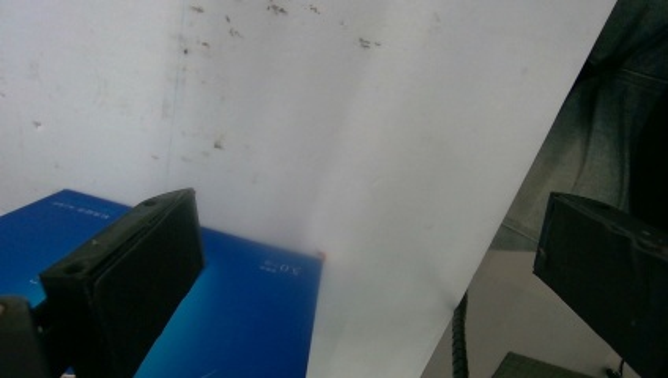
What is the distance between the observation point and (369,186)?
0.972 feet

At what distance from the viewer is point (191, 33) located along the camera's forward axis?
0.848 feet

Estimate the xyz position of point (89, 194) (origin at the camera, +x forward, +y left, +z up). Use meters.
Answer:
(0.310, 0.224, -0.005)

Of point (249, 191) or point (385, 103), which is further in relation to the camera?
point (249, 191)

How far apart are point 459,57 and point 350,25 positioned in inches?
3.35

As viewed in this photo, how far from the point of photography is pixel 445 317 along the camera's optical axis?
343mm

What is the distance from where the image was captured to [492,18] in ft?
0.81

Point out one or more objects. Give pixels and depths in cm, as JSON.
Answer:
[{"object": "blue box", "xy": [237, 314], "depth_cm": 23.7}]

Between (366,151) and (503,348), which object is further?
(503,348)

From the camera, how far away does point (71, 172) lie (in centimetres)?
30.4

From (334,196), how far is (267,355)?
0.14m

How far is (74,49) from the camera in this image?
0.873ft

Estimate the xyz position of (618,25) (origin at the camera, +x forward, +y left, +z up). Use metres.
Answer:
(0.361, -0.301, 0.173)

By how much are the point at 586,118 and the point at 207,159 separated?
42.4 cm

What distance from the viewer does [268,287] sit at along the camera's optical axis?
0.27 meters

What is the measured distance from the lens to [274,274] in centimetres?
28.3

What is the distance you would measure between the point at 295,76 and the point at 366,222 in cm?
13.9

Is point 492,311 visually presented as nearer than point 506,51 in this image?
No
